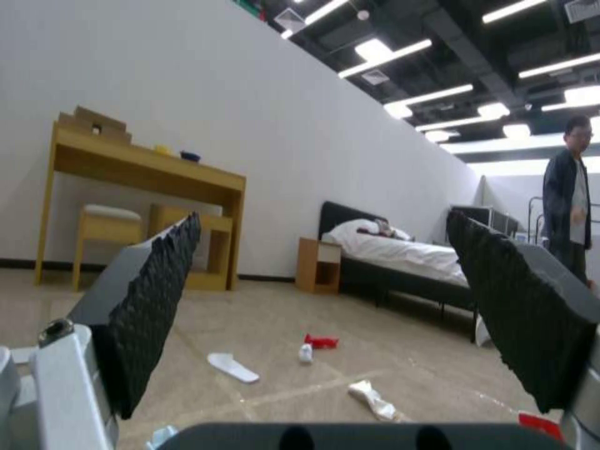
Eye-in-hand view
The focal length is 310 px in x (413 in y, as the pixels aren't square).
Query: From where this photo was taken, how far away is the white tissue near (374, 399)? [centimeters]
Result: 114
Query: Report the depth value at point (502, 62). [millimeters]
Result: 5776
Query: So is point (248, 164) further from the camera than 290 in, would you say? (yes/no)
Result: No.
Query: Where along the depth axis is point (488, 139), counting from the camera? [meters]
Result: 7.33
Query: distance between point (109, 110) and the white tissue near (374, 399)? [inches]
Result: 97
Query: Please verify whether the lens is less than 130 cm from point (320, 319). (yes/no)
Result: No.
